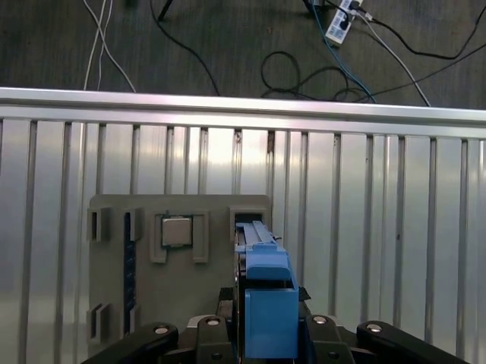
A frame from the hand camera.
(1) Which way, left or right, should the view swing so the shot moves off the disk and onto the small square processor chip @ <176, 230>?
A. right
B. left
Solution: B.
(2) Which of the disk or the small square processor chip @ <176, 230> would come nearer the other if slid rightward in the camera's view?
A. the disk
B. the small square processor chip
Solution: B.
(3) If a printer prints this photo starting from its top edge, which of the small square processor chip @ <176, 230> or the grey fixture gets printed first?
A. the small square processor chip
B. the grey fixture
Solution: A.
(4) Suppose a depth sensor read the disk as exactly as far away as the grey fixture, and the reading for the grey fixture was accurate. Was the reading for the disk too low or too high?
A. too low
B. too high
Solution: B.
